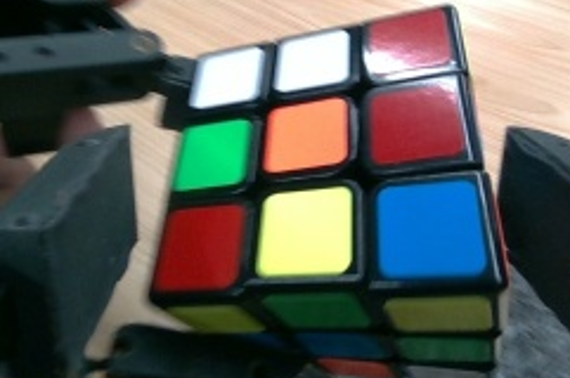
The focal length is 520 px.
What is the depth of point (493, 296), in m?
0.071
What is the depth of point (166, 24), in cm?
38.9
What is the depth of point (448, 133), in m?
0.087
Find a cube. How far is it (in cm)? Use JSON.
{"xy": [311, 197], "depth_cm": 9.5}
